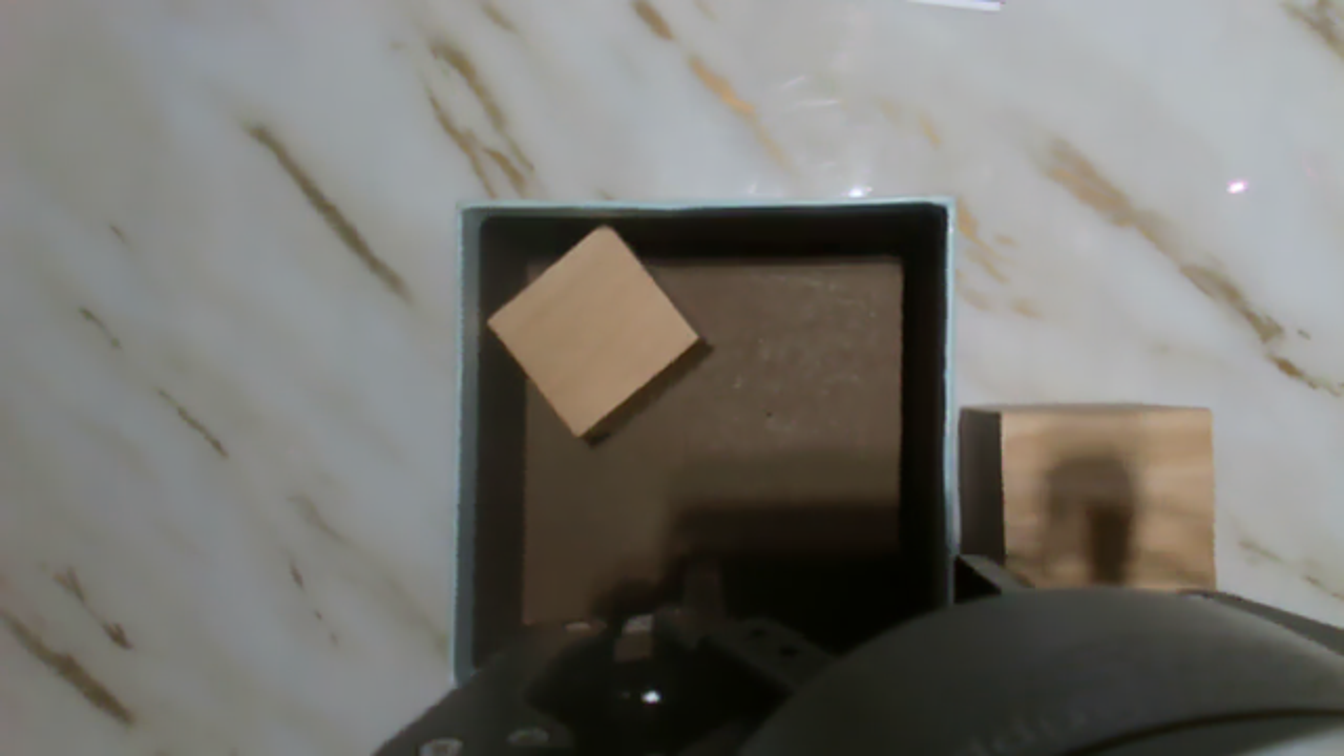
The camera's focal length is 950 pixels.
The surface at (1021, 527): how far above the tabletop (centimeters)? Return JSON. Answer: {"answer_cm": 6.3}
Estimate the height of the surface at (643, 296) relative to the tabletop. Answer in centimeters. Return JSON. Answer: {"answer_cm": 5.5}
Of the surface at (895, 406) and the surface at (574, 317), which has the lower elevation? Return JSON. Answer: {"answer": "surface at (895, 406)"}
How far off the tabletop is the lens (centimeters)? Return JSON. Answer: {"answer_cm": 34.9}
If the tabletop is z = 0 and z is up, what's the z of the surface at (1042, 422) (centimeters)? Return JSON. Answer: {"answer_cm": 6.2}
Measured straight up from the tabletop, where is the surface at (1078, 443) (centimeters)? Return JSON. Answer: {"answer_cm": 6.2}
